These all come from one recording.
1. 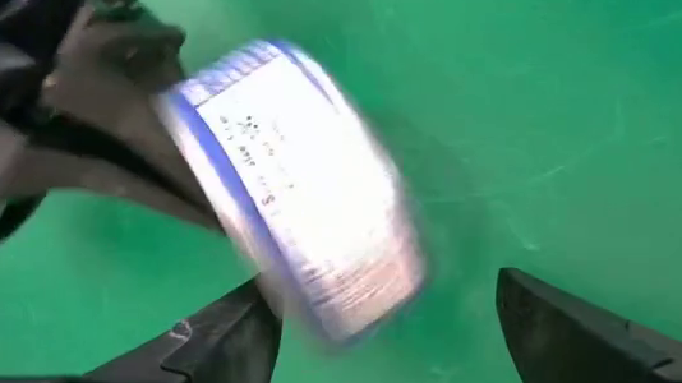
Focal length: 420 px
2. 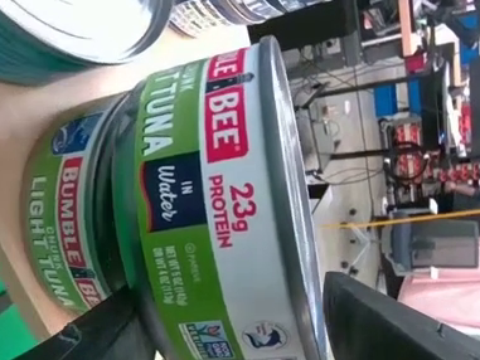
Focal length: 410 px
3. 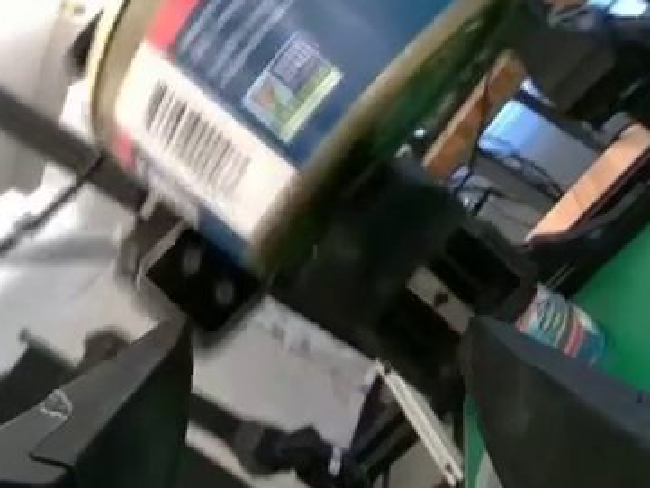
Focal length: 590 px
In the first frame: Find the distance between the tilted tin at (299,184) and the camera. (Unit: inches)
~3.8 in
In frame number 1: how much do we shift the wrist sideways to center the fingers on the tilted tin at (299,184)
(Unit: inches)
left: 1.0 in
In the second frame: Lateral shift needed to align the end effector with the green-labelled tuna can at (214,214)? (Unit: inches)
left: 0.4 in
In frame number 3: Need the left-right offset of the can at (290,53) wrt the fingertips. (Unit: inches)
left: 0.4 in
